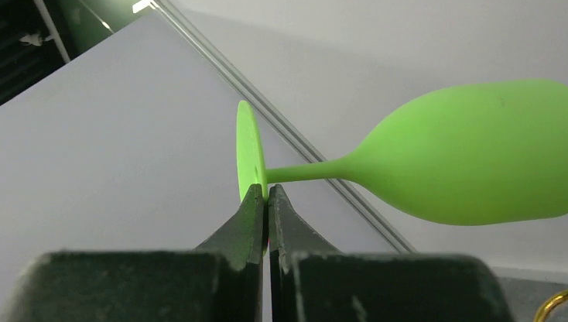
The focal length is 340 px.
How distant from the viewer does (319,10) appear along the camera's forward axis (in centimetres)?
52.1

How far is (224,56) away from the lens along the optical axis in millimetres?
796

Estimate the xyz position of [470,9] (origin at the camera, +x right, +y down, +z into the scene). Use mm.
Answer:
(213, -174, 385)

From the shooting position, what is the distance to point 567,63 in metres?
0.364

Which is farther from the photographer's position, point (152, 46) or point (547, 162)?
point (152, 46)

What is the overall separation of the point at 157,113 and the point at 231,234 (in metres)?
0.714

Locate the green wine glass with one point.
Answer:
(478, 155)

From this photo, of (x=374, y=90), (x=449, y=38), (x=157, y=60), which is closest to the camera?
(x=449, y=38)

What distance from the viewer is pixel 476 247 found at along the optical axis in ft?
2.248

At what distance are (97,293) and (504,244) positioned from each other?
74.2 cm

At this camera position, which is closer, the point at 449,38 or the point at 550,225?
the point at 449,38

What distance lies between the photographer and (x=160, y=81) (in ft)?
2.474

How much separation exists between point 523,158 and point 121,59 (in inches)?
31.21

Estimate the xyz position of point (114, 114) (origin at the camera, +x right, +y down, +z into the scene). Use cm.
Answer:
(-36.8, -10.0, 70.5)

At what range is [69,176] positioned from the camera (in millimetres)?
650

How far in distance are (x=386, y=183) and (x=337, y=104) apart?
1.729ft

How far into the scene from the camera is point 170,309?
31mm

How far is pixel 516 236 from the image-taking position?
59.2 centimetres
